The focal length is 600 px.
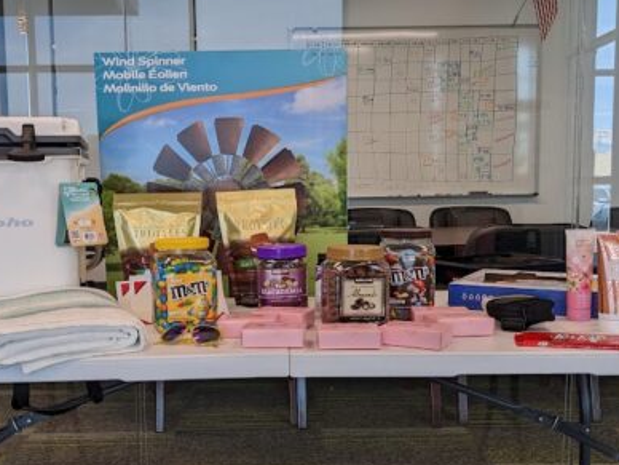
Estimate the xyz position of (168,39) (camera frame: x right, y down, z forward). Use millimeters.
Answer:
(-863, -1178, 3641)

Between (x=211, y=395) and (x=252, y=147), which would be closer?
(x=252, y=147)

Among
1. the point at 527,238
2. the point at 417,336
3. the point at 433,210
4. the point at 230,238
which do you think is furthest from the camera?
the point at 433,210

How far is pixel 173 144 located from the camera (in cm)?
154

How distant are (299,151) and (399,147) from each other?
2.89 meters

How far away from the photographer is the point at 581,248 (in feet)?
4.02

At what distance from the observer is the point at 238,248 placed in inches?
53.0

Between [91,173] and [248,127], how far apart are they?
437mm

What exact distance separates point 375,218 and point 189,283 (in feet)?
9.62

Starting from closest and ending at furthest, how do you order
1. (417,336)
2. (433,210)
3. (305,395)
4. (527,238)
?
(417,336) < (305,395) < (527,238) < (433,210)

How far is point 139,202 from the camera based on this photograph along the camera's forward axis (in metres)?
1.32

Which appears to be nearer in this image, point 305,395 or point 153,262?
point 153,262

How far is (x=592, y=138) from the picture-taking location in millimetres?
4634

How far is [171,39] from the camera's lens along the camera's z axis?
3.65 m

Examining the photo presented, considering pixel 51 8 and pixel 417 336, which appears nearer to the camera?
pixel 417 336

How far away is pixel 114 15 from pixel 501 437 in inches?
131

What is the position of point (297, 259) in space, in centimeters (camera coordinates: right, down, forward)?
(-2, 5, 119)

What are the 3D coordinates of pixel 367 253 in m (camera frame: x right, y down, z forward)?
(0.10, 0.04, 1.10)

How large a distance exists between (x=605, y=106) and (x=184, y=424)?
3782mm

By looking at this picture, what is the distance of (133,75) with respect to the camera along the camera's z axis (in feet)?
4.99

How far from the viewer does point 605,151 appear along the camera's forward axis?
4.60m

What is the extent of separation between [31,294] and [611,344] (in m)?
1.01

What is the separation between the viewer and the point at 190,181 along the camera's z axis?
1.53 metres
